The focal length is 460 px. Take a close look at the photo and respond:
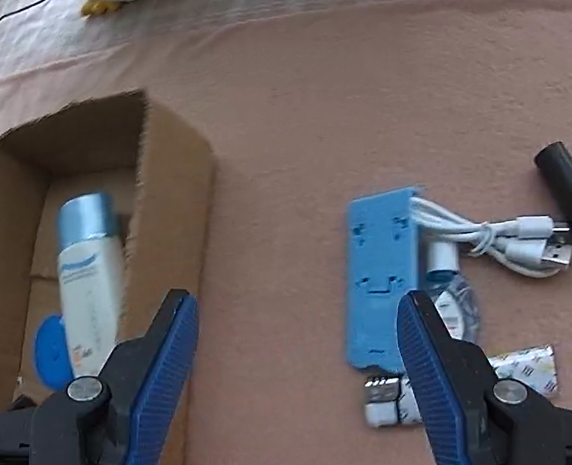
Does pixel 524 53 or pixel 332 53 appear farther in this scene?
pixel 332 53

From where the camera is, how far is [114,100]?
224 mm

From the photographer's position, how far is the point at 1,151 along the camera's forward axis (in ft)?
0.935

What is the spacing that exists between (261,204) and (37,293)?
7.33 inches

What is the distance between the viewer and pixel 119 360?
0.290ft

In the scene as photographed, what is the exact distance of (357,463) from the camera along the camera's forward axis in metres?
0.191

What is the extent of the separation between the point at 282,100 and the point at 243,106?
0.025 metres

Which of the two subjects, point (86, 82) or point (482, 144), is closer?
point (482, 144)

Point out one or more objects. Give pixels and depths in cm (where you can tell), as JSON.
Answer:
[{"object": "white cable", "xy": [496, 238]}, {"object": "blue plastic holder", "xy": [376, 260], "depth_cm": 19.7}, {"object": "patterned packet", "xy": [522, 366], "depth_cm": 16.4}]

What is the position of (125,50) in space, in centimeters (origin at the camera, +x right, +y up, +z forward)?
(-13.0, 14.3, 33.8)

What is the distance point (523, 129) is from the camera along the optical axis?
198 millimetres

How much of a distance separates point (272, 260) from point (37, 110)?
289mm

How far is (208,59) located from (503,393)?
0.918 ft

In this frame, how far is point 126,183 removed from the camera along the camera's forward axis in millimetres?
287

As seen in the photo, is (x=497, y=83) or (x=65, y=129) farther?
(x=65, y=129)

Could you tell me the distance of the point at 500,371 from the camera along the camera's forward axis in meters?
0.167

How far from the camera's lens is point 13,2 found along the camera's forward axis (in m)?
0.506

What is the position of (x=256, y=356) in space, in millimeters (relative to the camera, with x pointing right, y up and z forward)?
(-15, -62, 225)
